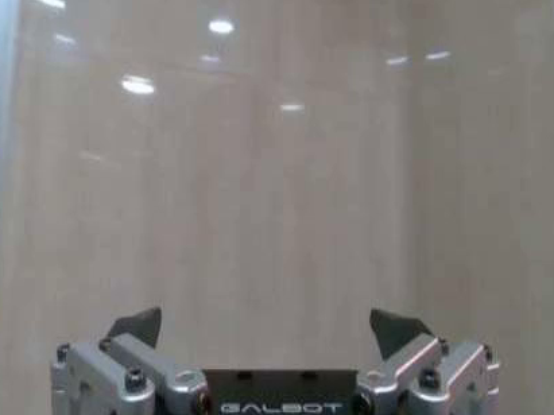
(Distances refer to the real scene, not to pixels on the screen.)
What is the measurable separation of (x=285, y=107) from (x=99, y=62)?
1.605ft

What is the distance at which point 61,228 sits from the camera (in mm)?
972

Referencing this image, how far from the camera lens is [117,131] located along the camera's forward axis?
1.044 m

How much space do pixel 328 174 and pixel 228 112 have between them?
29.8cm

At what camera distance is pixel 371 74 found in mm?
1263

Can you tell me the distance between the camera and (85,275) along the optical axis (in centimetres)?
97.7

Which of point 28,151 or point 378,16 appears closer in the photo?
point 28,151

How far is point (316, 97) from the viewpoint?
121.0 cm

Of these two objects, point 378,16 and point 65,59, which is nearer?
point 65,59

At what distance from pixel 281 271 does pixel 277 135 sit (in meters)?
0.270

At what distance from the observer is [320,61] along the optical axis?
1224 mm

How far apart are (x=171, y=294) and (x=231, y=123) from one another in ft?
1.185

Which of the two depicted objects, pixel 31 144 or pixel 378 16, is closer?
pixel 31 144

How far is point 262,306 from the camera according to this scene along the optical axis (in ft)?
3.637

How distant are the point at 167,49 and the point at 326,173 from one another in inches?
19.32

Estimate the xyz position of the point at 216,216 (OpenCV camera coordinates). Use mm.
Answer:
(-156, 15, 1097)

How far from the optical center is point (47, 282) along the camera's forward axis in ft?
3.104

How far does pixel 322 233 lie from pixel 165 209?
416mm

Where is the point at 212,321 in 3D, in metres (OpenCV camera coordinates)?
(-0.160, 0.206, 1.061)

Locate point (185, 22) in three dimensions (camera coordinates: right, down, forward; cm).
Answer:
(-24.6, -37.0, 112.9)

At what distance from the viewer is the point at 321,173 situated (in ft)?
3.920
